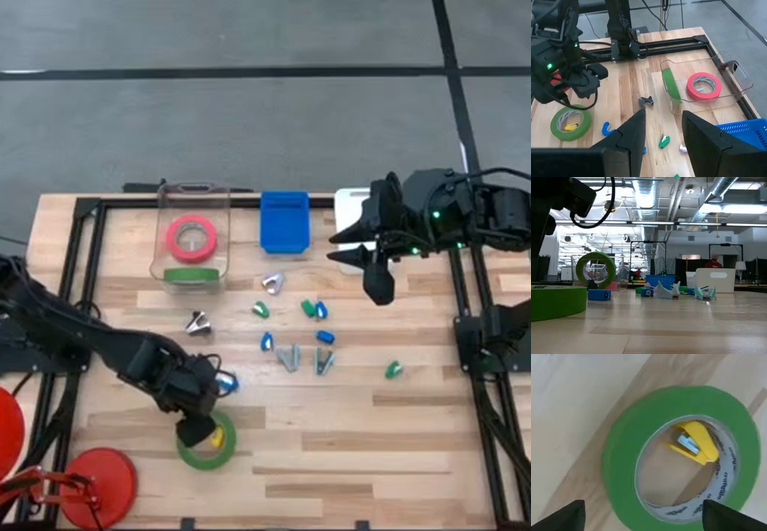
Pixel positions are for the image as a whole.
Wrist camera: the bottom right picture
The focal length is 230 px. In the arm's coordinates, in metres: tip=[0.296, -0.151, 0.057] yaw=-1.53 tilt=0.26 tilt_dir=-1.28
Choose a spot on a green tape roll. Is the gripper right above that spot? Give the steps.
Green tape roll: at (681, 472)
Where the gripper would land: (621, 478)
Offset right in the image ≈ 0.057 m
Offset up in the image ≈ -0.006 m (as if seen from straight overhead; perspective puts the point's pixel above the landing spot)
Image right, in the arm's axes = (cos(yaw), sin(yaw)) = (cos(-1.53), sin(-1.53)) = (0.041, -0.999)
Image up, in the arm's axes = (-sin(yaw), cos(yaw)) = (0.999, 0.041)
Move = offset right * image right + offset up * image up = 0.057 * (0.041, -0.999) + (-0.006) * (0.999, 0.041) = (-0.004, -0.057) m
Goal = tip + move = (0.296, -0.151) + (-0.004, -0.057) = (0.292, -0.208) m
Length of the move = sqrt((-0.004)^2 + (-0.057)^2) = 0.057 m
Lined up (within 0.02 m)? 0.057 >= 0.02, so no
